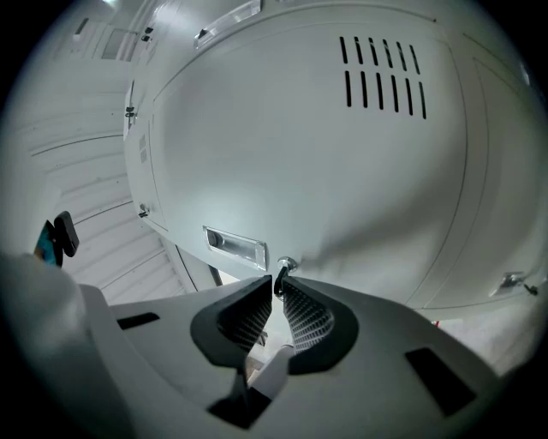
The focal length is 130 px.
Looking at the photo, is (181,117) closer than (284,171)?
No

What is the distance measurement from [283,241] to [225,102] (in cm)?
14.9

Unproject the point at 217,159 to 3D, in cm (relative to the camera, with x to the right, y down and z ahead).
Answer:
(-6.4, -5.8, 12.5)

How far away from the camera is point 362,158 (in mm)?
74

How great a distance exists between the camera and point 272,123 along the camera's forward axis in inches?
3.55

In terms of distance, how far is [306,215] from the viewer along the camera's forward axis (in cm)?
10.6

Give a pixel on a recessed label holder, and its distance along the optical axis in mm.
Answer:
[235,244], 159 mm

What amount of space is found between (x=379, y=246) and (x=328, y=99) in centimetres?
11.6

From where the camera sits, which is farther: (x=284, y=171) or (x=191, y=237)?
(x=191, y=237)

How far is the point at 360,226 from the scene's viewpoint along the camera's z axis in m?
0.089

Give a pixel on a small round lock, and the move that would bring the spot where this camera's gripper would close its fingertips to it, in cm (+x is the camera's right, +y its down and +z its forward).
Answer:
[287, 263], offset (1.8, -0.3, 2.2)

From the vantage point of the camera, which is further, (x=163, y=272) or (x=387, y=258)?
(x=163, y=272)

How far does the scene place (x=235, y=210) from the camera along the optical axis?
0.137 m

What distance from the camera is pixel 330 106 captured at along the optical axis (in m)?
0.070

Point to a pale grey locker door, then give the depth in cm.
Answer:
[342, 172], 8.3 cm

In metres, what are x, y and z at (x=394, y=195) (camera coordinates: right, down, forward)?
(0.082, -0.014, 0.072)

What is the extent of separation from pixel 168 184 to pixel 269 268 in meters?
0.225

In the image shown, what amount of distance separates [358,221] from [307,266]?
0.211 feet

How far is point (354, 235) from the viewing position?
93mm

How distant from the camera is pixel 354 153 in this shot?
0.075 m

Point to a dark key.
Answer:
(280, 279)
